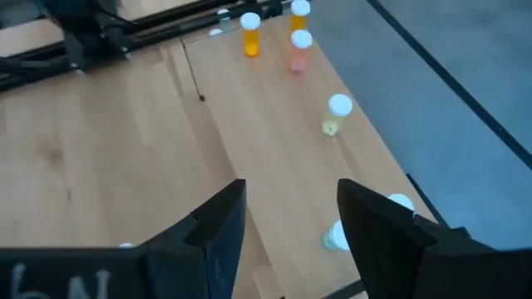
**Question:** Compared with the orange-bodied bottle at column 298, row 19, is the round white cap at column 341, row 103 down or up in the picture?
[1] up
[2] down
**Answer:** [2]

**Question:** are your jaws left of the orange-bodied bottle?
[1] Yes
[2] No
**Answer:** [1]

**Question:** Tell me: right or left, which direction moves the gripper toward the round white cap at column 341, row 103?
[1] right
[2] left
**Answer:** [1]

